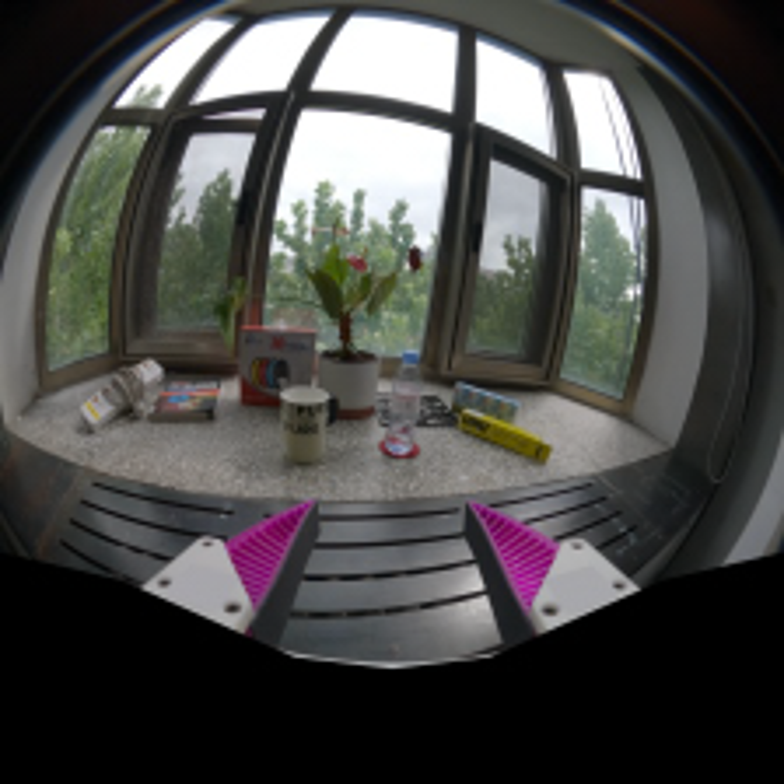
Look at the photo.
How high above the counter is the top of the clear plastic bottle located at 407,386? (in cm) 20.4 cm
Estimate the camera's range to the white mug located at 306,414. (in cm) 52.7 cm
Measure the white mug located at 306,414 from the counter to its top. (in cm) 13.0 cm
